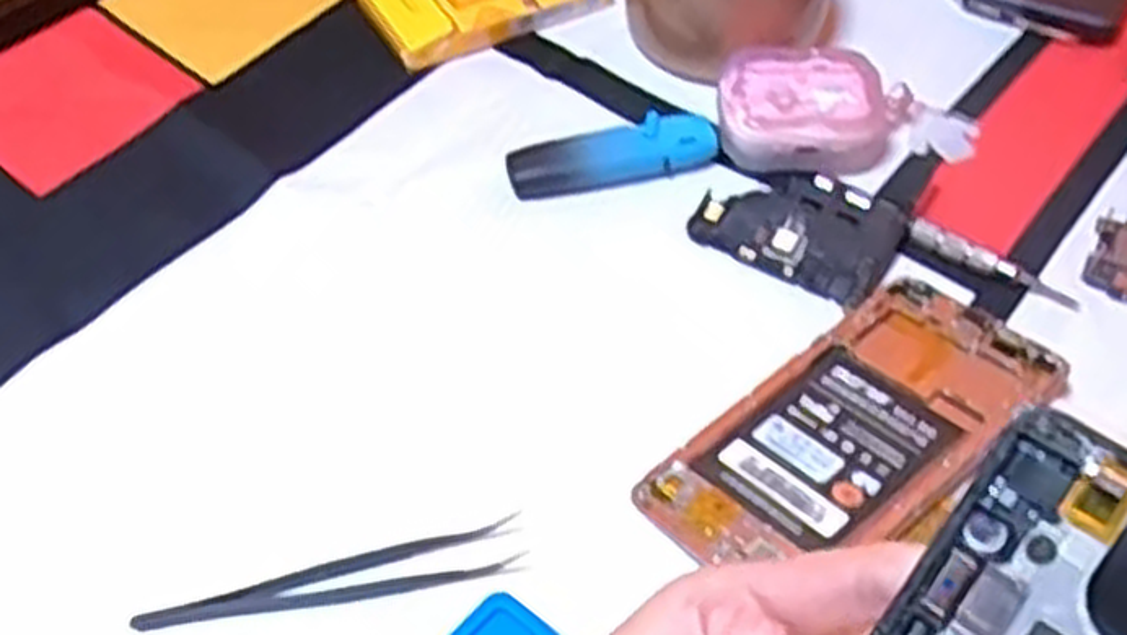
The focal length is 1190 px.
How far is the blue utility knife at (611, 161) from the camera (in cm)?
47.1
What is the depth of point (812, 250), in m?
0.448
